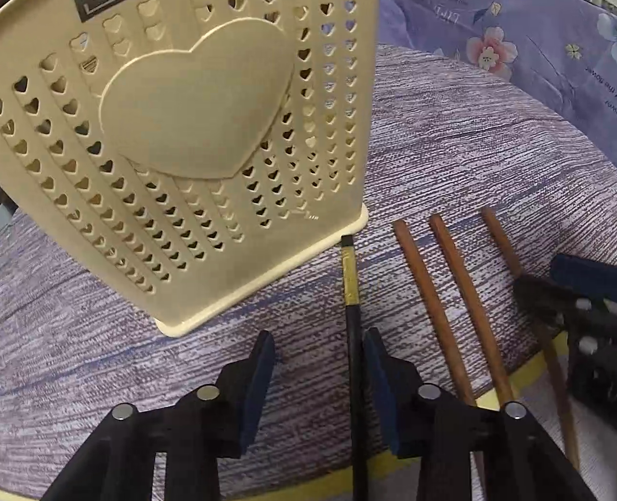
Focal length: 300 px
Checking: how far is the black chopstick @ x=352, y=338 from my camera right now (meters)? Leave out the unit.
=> 0.125
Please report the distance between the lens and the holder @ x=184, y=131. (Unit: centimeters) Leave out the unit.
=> 7.3
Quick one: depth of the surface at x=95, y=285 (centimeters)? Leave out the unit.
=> 16.4
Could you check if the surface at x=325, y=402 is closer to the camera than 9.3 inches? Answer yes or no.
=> yes
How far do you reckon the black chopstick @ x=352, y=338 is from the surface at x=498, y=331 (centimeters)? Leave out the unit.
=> 7.2
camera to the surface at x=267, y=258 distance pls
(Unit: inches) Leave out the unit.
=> 5.5
